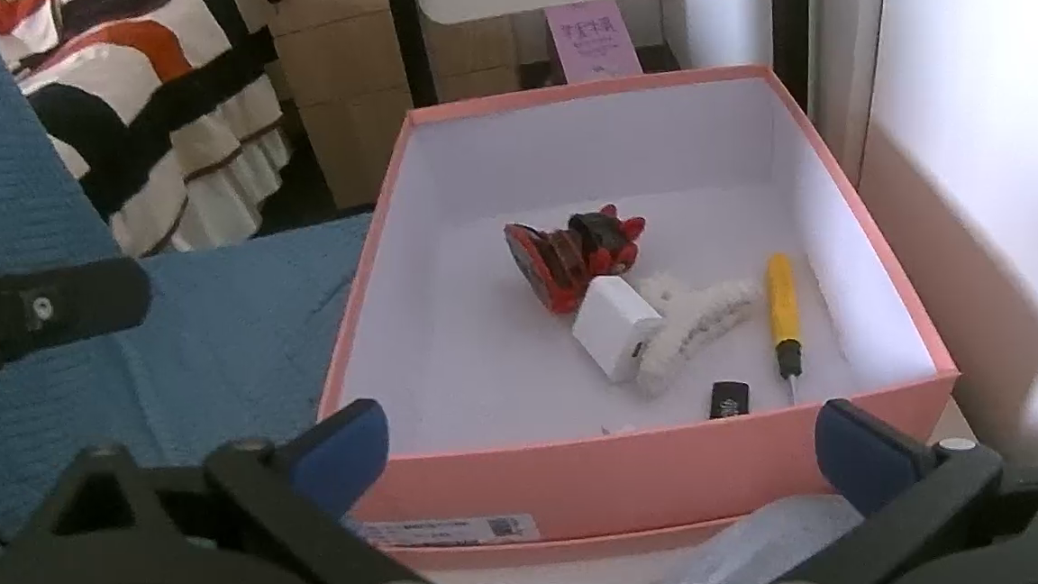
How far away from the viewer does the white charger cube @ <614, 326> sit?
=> 43.2 cm
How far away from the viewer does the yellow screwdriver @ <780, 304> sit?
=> 46.5 cm
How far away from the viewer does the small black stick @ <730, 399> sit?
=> 41.8 cm
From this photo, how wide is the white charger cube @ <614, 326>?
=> 5.5 cm
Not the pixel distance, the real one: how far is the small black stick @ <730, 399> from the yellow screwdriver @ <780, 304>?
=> 8.7 cm
